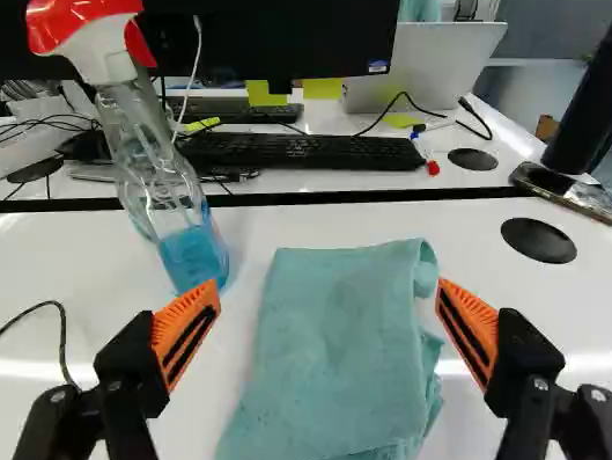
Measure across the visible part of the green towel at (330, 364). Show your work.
Actual span ≈ 14.6 cm
Endpoints: (253, 363), (433, 367)
Span in pixels = √((433 − 253)² + (367 − 363)²) = 180 px
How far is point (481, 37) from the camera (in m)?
0.567
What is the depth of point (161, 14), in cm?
39.6
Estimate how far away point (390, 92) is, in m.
0.672
